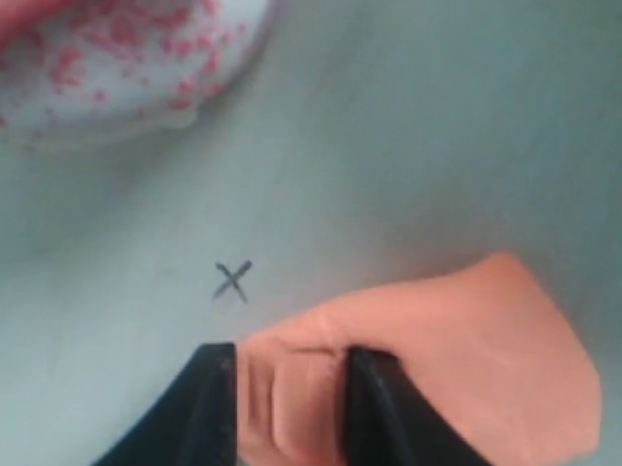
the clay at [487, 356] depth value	11.7 cm
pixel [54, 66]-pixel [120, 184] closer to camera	Pixel [54, 66]
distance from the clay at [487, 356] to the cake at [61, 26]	8.4 cm
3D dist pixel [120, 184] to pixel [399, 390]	6.4 cm
